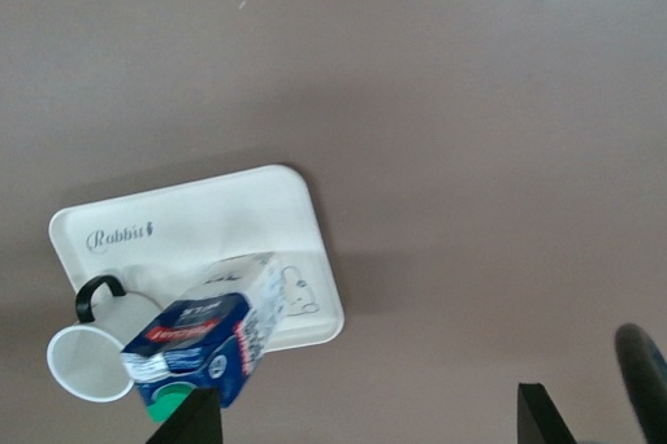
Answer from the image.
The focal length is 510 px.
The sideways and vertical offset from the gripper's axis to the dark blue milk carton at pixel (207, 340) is 6 inches left and 3 inches down.
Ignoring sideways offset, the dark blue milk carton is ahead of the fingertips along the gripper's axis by 9 inches.
